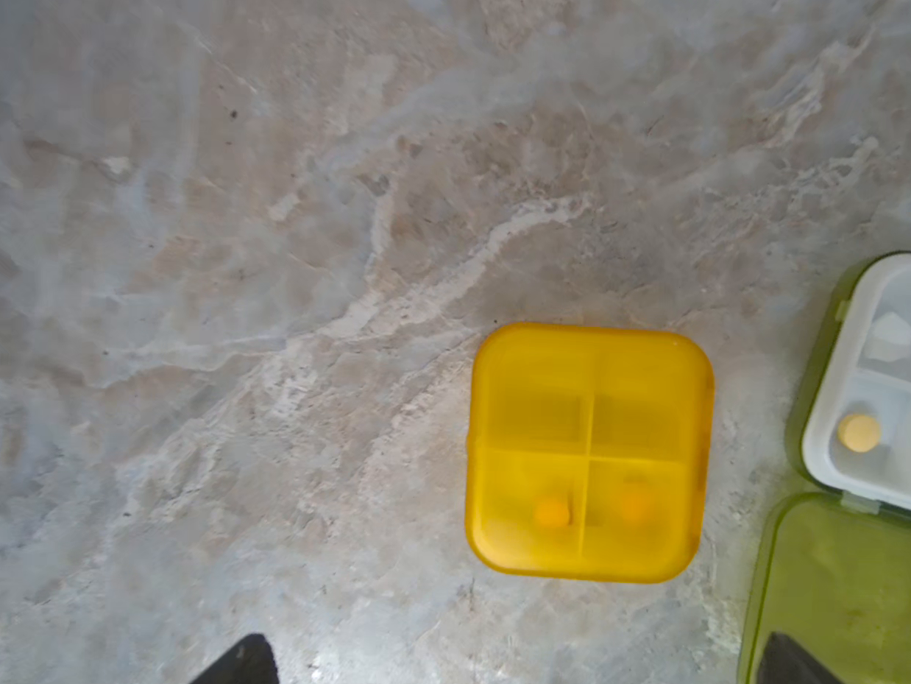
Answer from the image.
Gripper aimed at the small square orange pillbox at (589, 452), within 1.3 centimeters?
no
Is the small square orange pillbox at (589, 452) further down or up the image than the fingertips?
up
